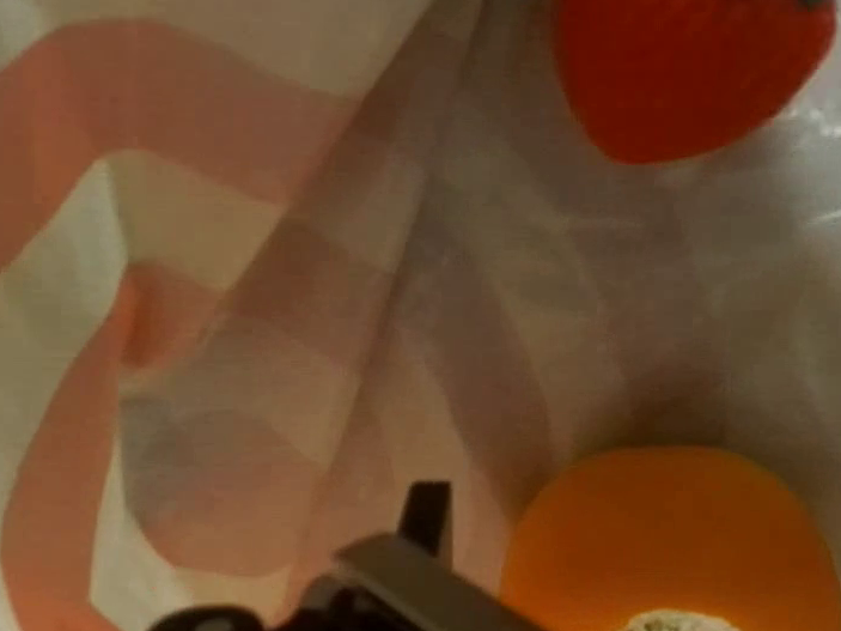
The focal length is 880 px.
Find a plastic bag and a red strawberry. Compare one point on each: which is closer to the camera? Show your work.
Plastic bag: pixel (219, 267), depth: about 18.5 cm
Red strawberry: pixel (688, 52), depth: about 14.3 cm
Depths: 14.3 < 18.5
Answer: red strawberry
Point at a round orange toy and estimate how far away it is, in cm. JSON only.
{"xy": [666, 527], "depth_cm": 16.4}
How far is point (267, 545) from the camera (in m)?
0.207
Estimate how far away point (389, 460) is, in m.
0.196
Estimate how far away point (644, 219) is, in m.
0.171
